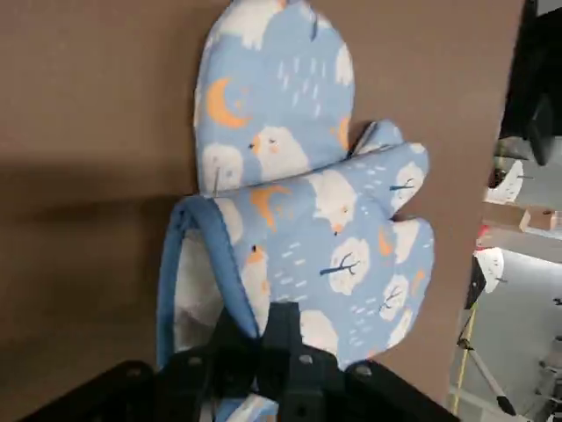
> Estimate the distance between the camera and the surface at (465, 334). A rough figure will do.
It's roughly 2.35 metres from the lens.
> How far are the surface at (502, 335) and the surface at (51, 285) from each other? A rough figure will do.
3.40 metres or so.
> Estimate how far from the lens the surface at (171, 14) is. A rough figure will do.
Maybe 0.16 metres.
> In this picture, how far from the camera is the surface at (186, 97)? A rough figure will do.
Around 0.18 metres.
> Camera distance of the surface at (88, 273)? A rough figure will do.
Its depth is about 0.17 metres.
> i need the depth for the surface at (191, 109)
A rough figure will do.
The depth is 0.18 metres.
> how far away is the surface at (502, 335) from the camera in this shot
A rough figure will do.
About 2.79 metres.
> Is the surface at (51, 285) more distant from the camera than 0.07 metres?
yes
